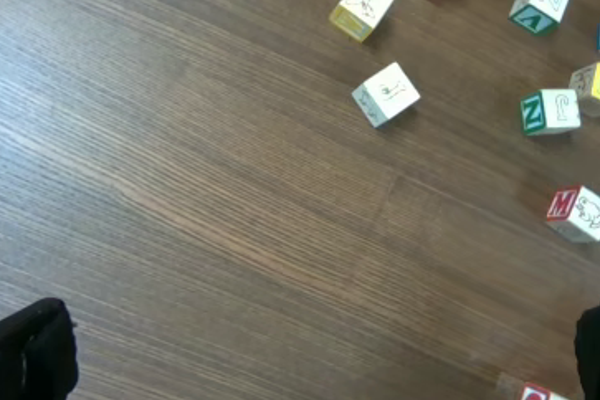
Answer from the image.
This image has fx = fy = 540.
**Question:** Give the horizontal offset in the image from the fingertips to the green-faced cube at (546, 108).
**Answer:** 153 mm to the right

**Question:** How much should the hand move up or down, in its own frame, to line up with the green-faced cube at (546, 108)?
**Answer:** 81 mm down

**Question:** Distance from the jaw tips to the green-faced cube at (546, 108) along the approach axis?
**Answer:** around 289 mm

